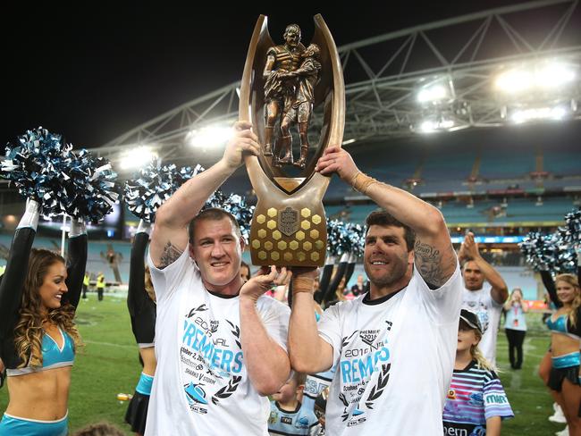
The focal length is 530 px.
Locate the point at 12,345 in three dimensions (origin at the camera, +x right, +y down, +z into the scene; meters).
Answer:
(-1.46, 0.67, 2.78)

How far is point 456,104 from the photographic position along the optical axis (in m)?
16.8

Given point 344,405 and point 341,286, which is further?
point 341,286

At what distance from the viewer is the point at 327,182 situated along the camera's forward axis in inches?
79.6

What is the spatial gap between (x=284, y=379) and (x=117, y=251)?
27.9 meters

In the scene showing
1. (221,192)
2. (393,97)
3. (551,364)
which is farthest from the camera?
(393,97)

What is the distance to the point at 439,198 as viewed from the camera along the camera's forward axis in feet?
82.9

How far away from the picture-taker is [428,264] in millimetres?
1889

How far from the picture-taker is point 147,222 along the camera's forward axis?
3.24 metres

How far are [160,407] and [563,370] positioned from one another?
14.1 ft

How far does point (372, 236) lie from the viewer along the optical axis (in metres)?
2.12

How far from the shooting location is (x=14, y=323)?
284 cm

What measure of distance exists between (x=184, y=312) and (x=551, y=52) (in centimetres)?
1311

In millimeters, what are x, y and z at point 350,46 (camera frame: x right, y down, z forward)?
(1742, -4942, 15250)

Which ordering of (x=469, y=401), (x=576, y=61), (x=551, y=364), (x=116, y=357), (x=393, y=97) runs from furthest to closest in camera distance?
1. (x=393, y=97)
2. (x=576, y=61)
3. (x=116, y=357)
4. (x=551, y=364)
5. (x=469, y=401)

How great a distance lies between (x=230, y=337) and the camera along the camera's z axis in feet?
6.72

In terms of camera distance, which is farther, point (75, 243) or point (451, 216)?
point (451, 216)

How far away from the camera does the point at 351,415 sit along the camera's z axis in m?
1.94

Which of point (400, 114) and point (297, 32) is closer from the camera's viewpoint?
point (297, 32)

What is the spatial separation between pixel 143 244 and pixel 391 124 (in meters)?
16.7

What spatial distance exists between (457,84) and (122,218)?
19.4 m

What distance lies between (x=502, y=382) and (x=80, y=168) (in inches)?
285

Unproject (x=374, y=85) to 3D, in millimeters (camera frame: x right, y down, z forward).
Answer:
(2440, -3834, 15258)
